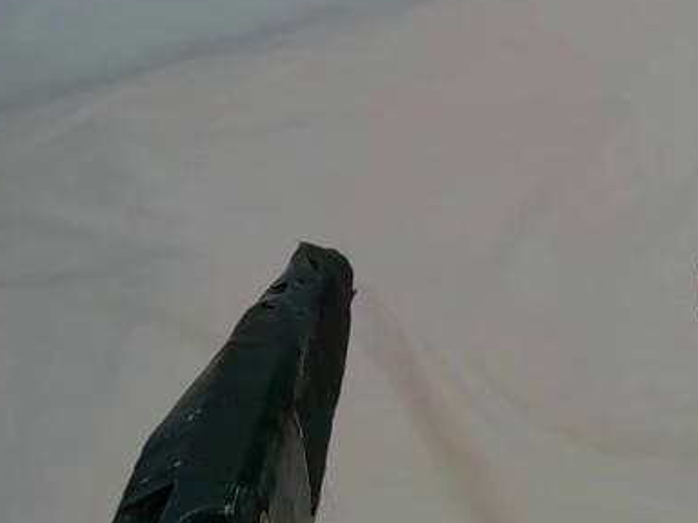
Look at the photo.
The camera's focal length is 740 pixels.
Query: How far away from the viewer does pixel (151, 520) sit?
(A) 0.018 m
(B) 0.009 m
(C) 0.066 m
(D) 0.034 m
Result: (C) 0.066 m
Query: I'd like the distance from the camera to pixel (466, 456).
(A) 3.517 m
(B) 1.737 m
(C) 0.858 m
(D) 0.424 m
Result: (D) 0.424 m
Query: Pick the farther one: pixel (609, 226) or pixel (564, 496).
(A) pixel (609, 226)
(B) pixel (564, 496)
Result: (A) pixel (609, 226)
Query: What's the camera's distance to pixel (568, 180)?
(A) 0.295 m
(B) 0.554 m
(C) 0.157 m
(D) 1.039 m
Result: (B) 0.554 m
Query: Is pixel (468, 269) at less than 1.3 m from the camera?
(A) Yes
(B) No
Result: (A) Yes
